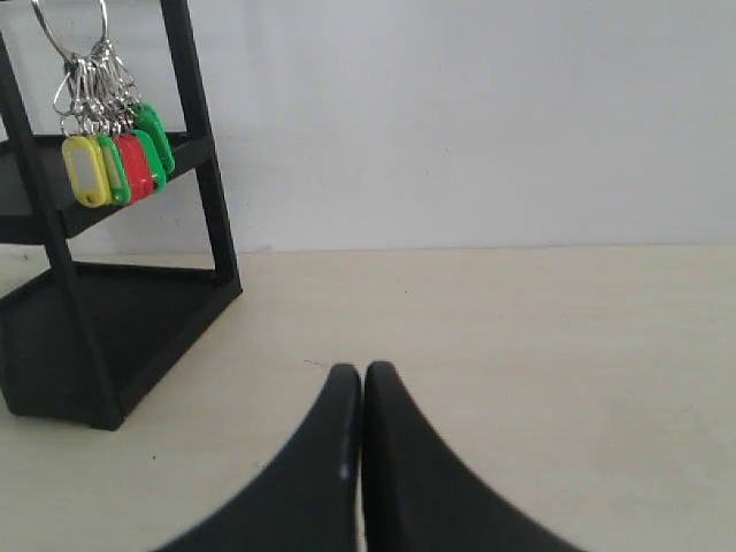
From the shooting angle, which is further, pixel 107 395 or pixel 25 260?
pixel 25 260

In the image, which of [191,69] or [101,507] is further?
[191,69]

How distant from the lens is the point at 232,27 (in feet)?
2.02

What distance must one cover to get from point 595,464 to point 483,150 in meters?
0.37

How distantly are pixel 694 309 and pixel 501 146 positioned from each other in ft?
0.83

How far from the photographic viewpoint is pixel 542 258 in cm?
65.7

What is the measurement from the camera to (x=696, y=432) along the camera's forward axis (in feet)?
1.30

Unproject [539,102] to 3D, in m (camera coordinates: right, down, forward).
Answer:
(0.185, -0.160, 0.609)

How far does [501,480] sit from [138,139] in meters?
0.34

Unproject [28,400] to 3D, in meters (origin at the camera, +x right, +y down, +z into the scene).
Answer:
(-0.274, 0.120, 0.463)

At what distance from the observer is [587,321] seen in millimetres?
531

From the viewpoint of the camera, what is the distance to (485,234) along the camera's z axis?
0.68 meters

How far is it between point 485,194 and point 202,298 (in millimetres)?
338

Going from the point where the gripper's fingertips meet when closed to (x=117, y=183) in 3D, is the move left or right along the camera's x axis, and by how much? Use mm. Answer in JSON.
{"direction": "left", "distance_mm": 167}

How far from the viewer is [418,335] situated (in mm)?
529

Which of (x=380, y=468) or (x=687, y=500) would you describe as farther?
(x=687, y=500)

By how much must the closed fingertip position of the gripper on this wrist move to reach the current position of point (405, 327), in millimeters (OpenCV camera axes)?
(38, 40, 423)

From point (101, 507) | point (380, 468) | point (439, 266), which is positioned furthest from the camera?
point (439, 266)

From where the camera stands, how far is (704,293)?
0.56 m

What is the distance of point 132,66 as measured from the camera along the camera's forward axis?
25.57 inches

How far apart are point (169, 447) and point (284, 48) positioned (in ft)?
1.37

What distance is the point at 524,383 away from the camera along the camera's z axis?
456 millimetres

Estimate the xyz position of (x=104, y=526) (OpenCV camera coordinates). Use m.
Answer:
(-0.165, 0.172, 0.360)

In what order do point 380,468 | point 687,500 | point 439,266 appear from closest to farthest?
1. point 380,468
2. point 687,500
3. point 439,266

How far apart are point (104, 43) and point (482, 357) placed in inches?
14.86

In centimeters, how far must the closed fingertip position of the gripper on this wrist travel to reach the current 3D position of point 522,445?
31.2

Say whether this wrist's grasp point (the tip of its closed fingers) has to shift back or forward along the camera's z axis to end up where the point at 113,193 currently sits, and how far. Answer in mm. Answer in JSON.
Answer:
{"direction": "forward", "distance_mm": 266}
